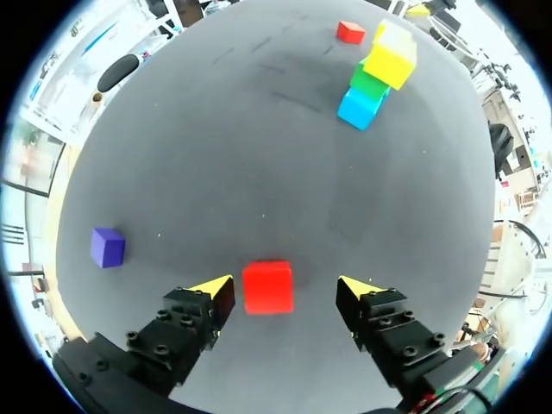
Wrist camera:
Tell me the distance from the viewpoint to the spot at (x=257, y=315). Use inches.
around 5.1 inches
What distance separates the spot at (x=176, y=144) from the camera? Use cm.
around 14.5 centimetres
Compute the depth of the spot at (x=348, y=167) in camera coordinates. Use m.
around 0.146 metres
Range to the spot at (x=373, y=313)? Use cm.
around 6.2 centimetres
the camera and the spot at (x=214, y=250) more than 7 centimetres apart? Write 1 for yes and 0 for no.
1
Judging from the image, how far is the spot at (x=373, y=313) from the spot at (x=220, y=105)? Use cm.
around 20.1 centimetres
